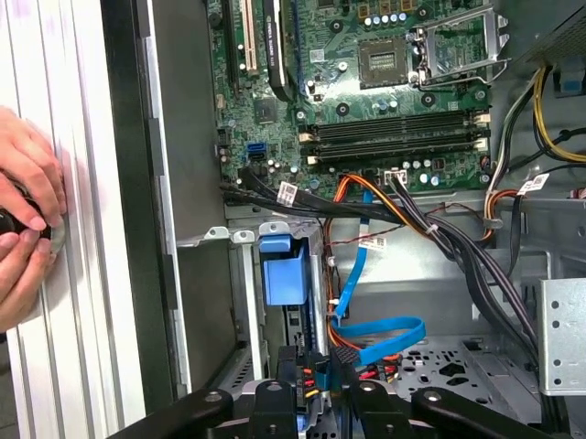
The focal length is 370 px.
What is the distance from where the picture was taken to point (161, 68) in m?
0.222

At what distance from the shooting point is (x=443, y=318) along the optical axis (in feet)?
1.148

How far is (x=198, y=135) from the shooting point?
0.296 m

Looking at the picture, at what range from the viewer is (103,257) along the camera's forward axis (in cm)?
40.5

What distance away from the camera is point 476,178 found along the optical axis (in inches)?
12.62

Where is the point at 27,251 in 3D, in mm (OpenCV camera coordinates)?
(-268, 29, 365)

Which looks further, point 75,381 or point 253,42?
point 75,381

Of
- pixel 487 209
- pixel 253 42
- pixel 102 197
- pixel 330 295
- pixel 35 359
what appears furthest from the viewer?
pixel 35 359

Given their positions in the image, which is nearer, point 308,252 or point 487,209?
point 308,252

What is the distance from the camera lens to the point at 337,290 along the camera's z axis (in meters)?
0.341

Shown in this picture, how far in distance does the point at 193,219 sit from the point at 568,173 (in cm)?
32.0

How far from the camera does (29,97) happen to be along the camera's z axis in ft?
1.322

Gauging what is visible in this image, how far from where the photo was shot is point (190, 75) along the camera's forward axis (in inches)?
11.30

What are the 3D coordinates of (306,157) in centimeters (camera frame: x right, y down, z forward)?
(1.4, -6.2, 34.1)

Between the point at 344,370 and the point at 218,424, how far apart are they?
2.18 inches

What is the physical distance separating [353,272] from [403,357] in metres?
0.110

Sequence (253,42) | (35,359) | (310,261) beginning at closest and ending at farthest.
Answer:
1. (310,261)
2. (253,42)
3. (35,359)

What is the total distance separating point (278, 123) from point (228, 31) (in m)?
0.096

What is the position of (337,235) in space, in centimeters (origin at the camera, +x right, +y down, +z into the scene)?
(4.1, 1.1, 32.1)

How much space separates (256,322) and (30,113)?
14.88 inches

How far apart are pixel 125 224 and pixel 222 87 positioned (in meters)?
0.199

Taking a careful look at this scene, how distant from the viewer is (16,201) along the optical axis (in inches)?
13.91

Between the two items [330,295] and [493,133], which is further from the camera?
[493,133]
